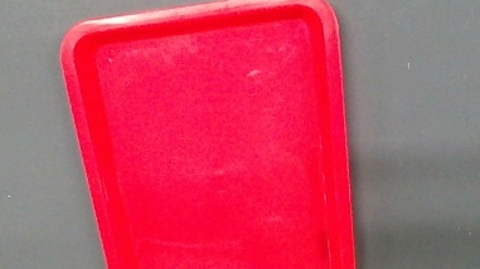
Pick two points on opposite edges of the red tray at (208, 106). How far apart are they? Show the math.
True span ≈ 26.5 cm
Edges: (89, 185), (346, 148)
Span in pixels = sqrt((346 - 89)^2 + (185 - 148)^2) = 260 px
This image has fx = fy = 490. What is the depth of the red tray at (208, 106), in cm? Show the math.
Depth = focal length * true span / span in pixels = 490 * 26.5 / 260 = 49.9 cm
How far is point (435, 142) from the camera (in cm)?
48.4
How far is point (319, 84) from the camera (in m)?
0.47
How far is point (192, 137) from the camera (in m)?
0.51
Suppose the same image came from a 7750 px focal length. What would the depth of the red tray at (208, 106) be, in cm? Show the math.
Depth = focal length * true span / span in pixels = 7750 * 26.5 / 260 = 789.9 cm
